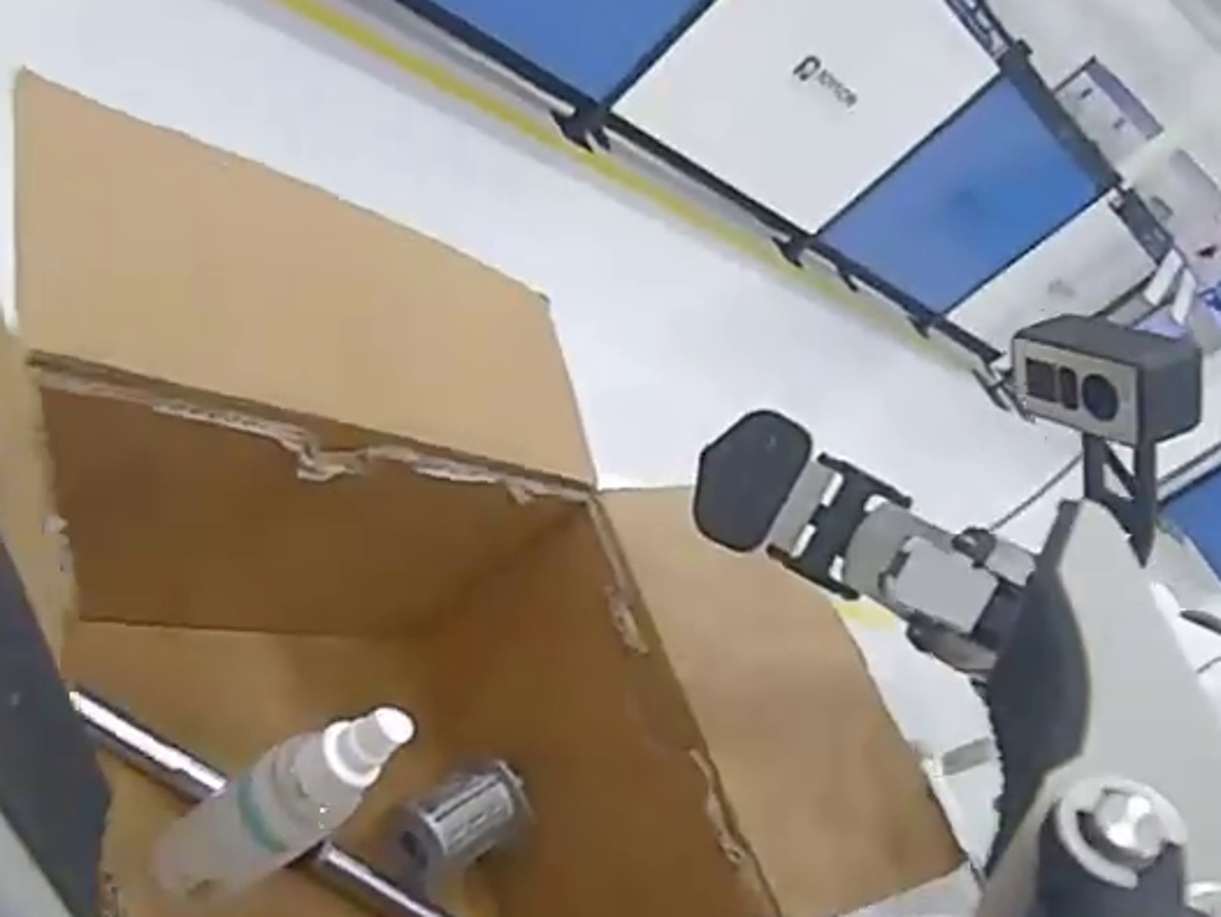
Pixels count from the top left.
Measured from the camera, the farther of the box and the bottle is the box.
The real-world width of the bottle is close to 2 inches.
